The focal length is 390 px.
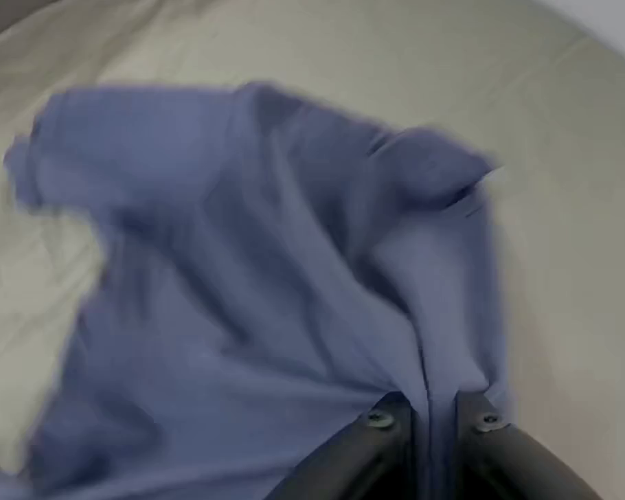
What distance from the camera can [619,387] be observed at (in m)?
0.216

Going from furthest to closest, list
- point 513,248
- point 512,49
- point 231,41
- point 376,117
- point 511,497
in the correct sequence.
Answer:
point 512,49 → point 231,41 → point 376,117 → point 513,248 → point 511,497

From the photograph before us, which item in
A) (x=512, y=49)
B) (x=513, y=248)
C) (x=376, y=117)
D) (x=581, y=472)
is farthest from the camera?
(x=512, y=49)

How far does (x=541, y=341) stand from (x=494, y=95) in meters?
0.297

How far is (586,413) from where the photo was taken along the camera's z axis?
20.6cm

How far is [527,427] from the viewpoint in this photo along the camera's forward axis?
8.00 inches

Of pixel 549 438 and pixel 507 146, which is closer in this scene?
pixel 549 438

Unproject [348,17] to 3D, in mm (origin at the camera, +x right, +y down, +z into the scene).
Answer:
(28, -293, 439)

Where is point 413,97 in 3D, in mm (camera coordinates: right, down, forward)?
(95, -153, 361)

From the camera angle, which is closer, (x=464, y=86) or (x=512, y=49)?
(x=464, y=86)

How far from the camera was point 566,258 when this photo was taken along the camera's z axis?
10.89 inches

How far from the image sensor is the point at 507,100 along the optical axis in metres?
0.390

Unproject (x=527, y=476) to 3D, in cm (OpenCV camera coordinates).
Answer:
(3.8, 4.6, 6.0)

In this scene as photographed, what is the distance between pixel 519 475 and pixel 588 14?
1084 mm

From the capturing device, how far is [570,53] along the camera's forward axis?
1.777ft

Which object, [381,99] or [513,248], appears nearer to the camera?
[513,248]

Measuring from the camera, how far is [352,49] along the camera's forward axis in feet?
1.299

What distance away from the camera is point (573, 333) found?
24.0 cm

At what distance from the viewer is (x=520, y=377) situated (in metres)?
0.222

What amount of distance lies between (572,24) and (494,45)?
1.471ft

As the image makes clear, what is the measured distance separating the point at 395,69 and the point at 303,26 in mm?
125

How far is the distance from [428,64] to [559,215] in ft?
0.766

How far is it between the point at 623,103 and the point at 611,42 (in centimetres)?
42.1
